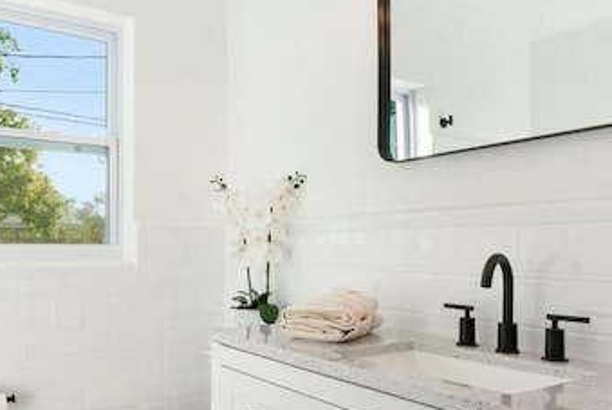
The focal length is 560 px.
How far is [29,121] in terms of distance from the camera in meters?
2.11

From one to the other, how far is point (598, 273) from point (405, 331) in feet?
1.80

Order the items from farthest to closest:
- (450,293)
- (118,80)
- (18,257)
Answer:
(118,80)
(18,257)
(450,293)

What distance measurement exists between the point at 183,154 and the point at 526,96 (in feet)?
4.60

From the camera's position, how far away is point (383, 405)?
106 centimetres

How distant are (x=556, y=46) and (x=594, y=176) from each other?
32cm

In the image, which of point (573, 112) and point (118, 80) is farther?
point (118, 80)

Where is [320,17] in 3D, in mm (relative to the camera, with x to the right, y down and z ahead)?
(38, -661, 2084)

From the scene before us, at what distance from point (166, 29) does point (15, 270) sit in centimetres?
118

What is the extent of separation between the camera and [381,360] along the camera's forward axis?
136cm

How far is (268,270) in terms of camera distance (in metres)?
2.12

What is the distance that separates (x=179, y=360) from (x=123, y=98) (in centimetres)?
113

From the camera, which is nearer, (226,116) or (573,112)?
(573,112)

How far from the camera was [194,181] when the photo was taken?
94.7 inches

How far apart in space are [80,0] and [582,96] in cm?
177

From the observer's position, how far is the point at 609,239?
1306 millimetres

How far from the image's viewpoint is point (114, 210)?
2288 millimetres

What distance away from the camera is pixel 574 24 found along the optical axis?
4.60 ft

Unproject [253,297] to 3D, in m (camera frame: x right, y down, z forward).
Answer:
(-0.20, 0.35, 2.10)

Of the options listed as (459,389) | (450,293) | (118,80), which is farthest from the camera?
(118,80)

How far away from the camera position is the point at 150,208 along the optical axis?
2269 mm

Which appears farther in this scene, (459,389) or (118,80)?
(118,80)

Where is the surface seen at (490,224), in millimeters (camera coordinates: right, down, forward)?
(465, 57, 1517)
